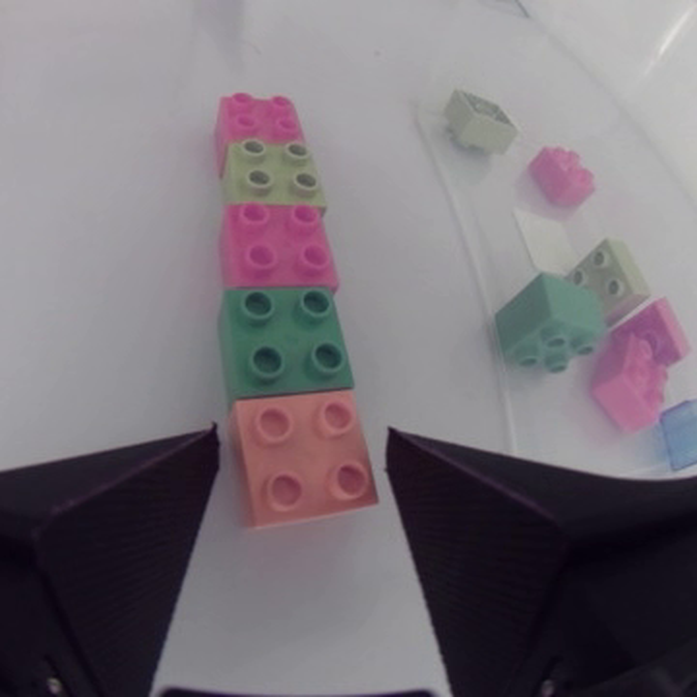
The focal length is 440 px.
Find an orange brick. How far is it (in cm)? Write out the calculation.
Position in the image: (297, 434)
Opposite edges: (240, 466), (362, 441)
Size in the image = √((362 − 240)² + (466 − 441)²) = 125 px
Physical size ≈ 3.1 cm
Distance from the camera = focal length × physical size / size in the image = 440 × 3.1 / 125 = 10.9 cm
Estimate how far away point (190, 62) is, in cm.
20.2
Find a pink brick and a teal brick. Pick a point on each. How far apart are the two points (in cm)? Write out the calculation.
Pink brick: pixel (275, 244), depth ≈ 13.2 cm
Teal brick: pixel (279, 332), depth ≈ 11.8 cm
Gap across the image ≈ 2.6 cm
Depth gap = 13.2 − 11.8 = 1.4 cm
Distance = √(gap across the image² + depth gap²) = √(2.6² + 1.4²) = 3.0 cm
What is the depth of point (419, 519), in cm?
9.2
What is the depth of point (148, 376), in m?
0.12
